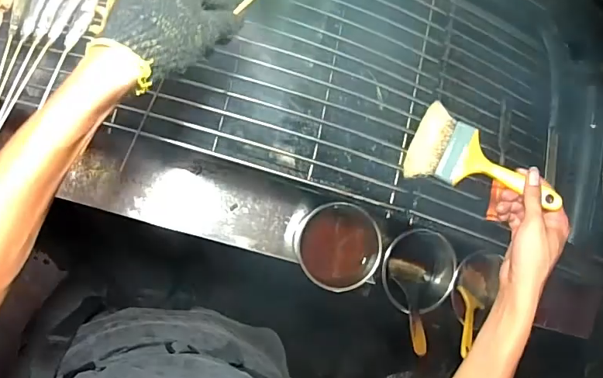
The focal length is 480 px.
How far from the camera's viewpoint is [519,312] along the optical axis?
17.83 inches

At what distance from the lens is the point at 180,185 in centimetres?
72.5

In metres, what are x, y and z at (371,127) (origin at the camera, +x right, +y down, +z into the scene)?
(0.106, -0.092, 0.711)

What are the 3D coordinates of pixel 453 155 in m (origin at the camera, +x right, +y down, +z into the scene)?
(0.180, -0.041, 0.543)

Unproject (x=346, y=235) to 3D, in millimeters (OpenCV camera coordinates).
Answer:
(96, 98, 1009)

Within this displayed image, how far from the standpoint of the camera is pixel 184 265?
1451 mm

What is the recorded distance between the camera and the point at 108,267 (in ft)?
4.53

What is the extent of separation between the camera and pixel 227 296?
58.92 inches

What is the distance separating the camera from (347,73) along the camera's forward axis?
2.073 ft

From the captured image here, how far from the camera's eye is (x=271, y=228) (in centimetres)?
77.0

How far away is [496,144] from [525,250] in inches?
9.86

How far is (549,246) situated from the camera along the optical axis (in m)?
0.45

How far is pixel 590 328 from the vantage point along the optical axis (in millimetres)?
951
